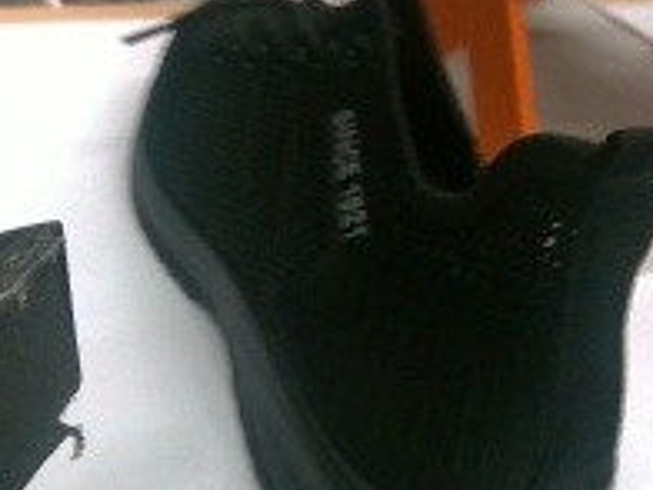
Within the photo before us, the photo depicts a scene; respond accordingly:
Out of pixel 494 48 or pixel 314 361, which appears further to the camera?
pixel 494 48

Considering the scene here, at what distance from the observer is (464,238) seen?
15.5 centimetres

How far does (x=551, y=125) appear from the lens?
1.215 ft

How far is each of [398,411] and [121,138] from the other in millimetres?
208

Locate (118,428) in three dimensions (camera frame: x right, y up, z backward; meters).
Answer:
(-0.058, -0.052, -0.207)

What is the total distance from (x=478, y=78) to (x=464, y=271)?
170 millimetres

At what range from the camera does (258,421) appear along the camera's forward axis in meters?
0.199

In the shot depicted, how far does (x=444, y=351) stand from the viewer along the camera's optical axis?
157mm

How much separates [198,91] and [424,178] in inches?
4.45

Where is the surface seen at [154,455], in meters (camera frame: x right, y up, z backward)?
(-0.047, -0.058, -0.202)

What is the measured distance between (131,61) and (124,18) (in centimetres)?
5.6

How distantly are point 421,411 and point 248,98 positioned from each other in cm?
11.9

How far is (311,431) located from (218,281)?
6.4 cm

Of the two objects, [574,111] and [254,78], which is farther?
[574,111]

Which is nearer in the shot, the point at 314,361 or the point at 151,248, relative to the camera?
the point at 314,361

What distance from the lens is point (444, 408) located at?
156mm

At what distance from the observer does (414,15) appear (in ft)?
0.631

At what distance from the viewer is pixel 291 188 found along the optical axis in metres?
0.205

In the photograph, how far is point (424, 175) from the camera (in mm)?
173

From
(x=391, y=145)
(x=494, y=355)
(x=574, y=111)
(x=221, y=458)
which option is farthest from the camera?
(x=574, y=111)

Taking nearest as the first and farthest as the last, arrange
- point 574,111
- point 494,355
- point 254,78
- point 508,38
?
point 494,355, point 254,78, point 508,38, point 574,111

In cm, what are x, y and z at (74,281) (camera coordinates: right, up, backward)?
(-8.5, -1.2, -24.9)

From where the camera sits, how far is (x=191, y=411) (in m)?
0.215
